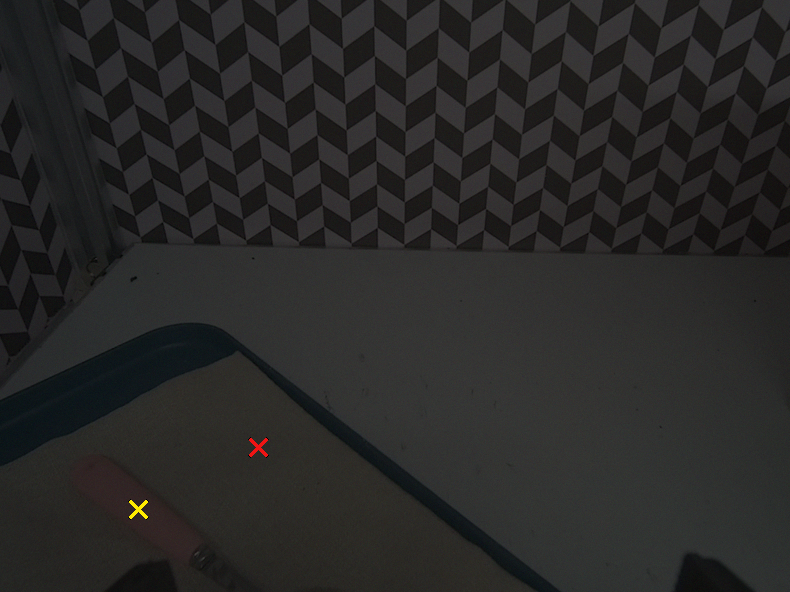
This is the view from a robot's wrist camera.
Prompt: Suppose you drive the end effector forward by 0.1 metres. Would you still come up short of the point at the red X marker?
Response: Yep.

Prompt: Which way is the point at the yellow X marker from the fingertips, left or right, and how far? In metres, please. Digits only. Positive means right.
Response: -0.122

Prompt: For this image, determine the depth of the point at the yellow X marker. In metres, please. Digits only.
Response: 0.237

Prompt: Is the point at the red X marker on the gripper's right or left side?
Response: left

